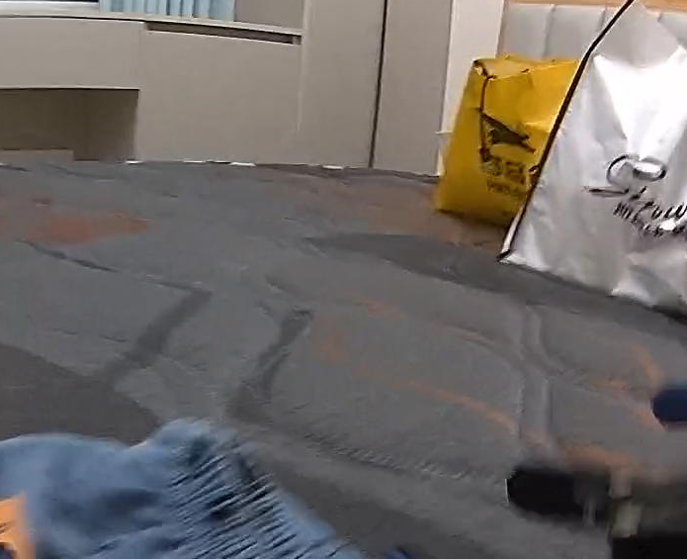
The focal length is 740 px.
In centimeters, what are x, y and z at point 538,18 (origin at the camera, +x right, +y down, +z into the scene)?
(48.7, -63.4, 168.1)

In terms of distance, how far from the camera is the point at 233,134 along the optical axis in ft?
6.490

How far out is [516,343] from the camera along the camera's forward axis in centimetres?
56.0

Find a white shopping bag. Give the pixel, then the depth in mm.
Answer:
(659, 190), 715 mm

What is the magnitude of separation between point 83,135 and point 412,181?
3.453 ft

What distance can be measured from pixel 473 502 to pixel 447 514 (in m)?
0.021

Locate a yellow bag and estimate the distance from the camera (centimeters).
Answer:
[501,140], 98.1 centimeters

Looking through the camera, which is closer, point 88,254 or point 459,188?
point 88,254

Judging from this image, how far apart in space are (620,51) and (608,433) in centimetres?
52.6

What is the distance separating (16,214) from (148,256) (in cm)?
25.1

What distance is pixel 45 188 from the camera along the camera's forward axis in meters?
1.001

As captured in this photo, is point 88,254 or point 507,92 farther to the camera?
point 507,92

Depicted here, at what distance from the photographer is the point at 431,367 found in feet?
1.569

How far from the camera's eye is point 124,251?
0.682m

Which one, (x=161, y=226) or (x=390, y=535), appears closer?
(x=390, y=535)

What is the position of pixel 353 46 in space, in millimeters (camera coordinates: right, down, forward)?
(46, -682, 2100)

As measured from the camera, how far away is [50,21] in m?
1.634

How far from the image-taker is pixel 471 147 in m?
1.047

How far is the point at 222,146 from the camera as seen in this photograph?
1.968 meters
